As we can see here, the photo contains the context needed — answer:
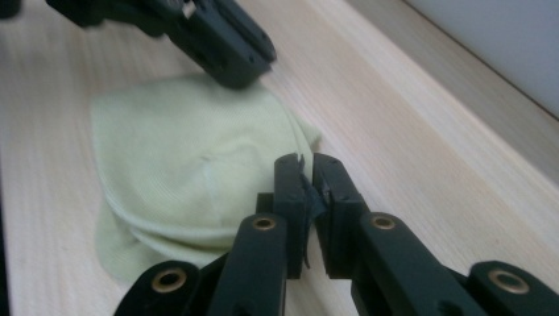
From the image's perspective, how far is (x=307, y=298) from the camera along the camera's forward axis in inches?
4.15

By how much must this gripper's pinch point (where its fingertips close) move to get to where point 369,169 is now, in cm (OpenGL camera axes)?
(3.2, 0.1, -1.8)

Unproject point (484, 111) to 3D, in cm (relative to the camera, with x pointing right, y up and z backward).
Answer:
(10.4, 2.4, -14.4)

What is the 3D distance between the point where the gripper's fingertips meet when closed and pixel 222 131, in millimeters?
37

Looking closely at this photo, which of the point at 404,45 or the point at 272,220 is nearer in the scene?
the point at 272,220

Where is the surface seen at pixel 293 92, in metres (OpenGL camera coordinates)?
(0.008, 0.035, -0.152)

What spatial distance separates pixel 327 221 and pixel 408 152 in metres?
0.080

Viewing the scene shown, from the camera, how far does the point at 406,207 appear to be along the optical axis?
121 mm

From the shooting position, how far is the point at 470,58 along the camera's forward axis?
16.2cm

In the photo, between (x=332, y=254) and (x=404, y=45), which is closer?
(x=332, y=254)

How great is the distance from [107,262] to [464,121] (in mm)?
173

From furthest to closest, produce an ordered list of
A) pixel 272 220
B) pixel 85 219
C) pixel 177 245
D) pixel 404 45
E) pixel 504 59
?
1. pixel 404 45
2. pixel 504 59
3. pixel 85 219
4. pixel 177 245
5. pixel 272 220

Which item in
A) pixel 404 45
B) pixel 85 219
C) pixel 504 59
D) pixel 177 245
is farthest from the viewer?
pixel 404 45

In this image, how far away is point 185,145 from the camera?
0.379 ft

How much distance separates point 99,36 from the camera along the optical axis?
0.178 m

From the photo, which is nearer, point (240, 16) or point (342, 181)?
point (342, 181)

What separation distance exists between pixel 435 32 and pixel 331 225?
0.161 m

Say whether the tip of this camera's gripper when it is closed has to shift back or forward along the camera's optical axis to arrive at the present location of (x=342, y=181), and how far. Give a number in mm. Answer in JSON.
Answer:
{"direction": "back", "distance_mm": 34}

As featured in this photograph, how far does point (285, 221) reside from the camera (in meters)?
0.066

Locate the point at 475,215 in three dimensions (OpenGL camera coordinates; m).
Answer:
(0.082, -0.024, -0.119)

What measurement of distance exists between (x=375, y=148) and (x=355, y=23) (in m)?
0.091

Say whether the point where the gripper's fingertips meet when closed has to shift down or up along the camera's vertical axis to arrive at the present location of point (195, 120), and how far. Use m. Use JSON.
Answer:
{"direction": "up", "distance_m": 0.023}

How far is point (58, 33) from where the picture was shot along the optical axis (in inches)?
7.08

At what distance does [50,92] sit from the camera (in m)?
0.156

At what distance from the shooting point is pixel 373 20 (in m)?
0.180

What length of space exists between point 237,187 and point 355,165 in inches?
2.33

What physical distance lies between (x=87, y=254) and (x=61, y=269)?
10 mm
